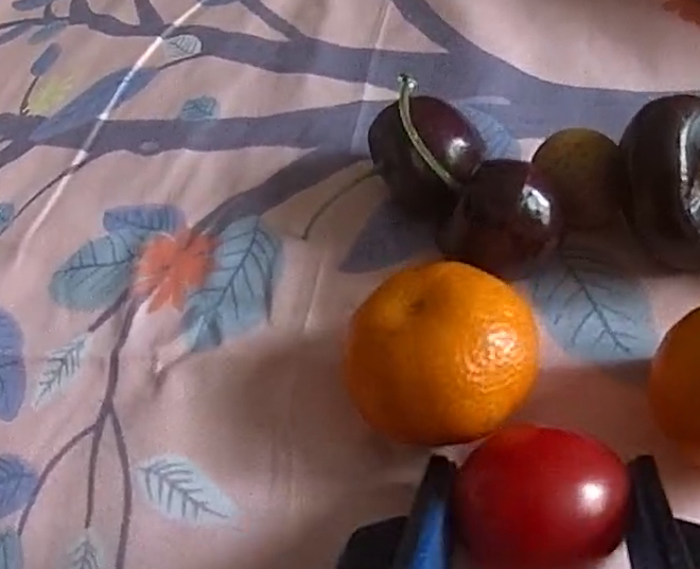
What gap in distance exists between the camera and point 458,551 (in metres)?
0.118

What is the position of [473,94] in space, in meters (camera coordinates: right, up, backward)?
(0.035, 0.058, -0.190)

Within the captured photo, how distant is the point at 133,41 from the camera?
25.9 cm

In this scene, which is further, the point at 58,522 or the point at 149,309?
the point at 149,309

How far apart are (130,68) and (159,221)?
9.5 cm

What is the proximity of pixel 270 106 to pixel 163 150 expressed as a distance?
0.038m

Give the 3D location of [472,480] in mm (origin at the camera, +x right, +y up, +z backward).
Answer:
(20, -33, -104)

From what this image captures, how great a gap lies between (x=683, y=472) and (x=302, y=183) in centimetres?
12.4

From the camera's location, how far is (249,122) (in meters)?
0.205

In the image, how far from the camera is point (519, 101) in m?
0.185

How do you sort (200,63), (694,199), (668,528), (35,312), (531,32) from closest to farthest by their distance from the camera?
(668,528)
(694,199)
(35,312)
(531,32)
(200,63)

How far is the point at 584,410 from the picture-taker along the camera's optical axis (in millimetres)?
129

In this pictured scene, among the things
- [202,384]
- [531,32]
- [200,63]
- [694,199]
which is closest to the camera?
[694,199]

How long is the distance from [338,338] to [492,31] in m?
0.123

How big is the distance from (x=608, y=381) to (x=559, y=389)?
0.011 m

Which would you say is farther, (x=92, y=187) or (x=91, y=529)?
(x=92, y=187)

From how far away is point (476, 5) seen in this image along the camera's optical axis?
0.215 m

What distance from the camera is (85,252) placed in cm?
18.8

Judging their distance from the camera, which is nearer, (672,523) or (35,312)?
(672,523)

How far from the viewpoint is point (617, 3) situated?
0.204 m

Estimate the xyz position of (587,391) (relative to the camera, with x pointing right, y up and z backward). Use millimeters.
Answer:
(50, -23, -132)

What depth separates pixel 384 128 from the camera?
0.157 m

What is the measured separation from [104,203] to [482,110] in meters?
0.121
